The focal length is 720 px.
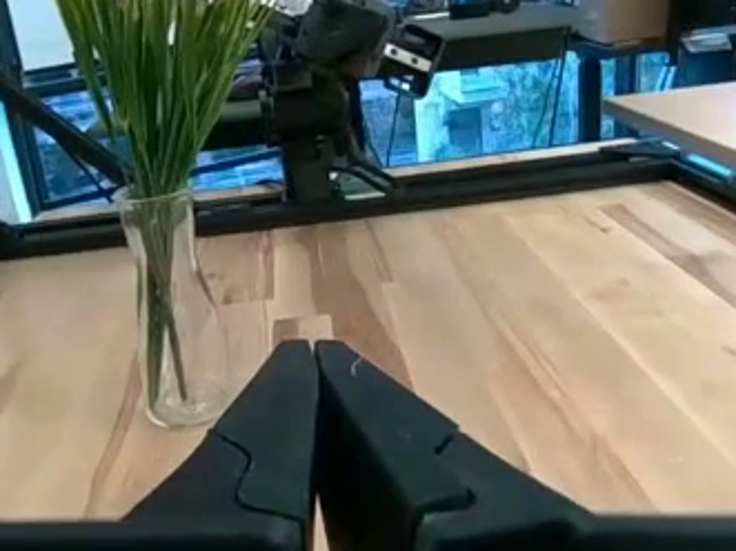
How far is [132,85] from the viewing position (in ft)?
1.14

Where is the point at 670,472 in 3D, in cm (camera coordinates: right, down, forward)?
(14.1, 9.3, 37.2)

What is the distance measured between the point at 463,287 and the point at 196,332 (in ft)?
0.78

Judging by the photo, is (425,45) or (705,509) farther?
(425,45)

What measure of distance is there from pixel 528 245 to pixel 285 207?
0.25 m

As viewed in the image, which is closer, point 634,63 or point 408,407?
point 408,407

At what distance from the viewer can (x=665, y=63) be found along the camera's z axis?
8.061 ft

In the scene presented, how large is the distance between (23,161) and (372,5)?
299.9cm

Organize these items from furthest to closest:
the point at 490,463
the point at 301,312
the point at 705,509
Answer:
the point at 301,312 → the point at 705,509 → the point at 490,463

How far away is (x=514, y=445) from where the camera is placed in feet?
1.30

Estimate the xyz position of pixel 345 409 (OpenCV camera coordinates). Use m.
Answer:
(-0.003, 0.015, 0.083)

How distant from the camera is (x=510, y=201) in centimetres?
77.6

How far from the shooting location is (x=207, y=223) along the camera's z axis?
75.6 centimetres

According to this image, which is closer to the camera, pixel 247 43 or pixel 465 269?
pixel 247 43

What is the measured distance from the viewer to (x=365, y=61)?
0.55 m

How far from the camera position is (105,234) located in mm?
744

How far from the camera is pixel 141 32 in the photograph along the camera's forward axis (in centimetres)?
33.4

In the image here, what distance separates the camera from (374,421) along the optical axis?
7.9cm

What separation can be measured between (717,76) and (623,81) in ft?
0.95

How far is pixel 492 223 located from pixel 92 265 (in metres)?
0.40

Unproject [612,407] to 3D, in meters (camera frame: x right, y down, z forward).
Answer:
(0.131, 0.072, 0.423)

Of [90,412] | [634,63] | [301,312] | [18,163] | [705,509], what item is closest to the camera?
[705,509]

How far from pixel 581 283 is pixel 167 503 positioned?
0.55 metres
